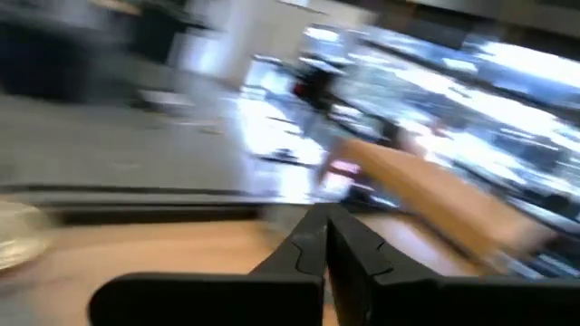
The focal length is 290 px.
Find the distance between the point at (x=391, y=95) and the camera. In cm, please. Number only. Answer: 291.1
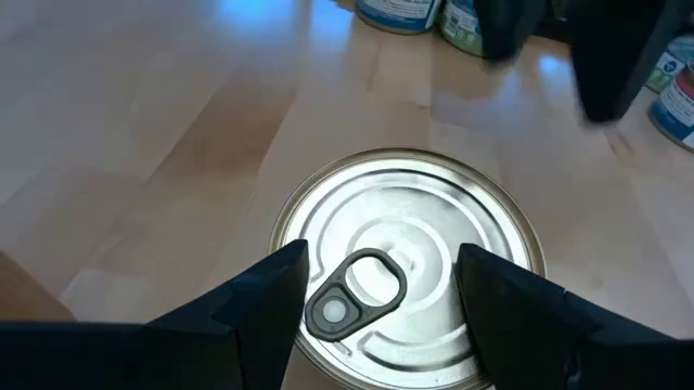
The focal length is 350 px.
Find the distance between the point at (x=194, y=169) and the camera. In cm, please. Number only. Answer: 14.5
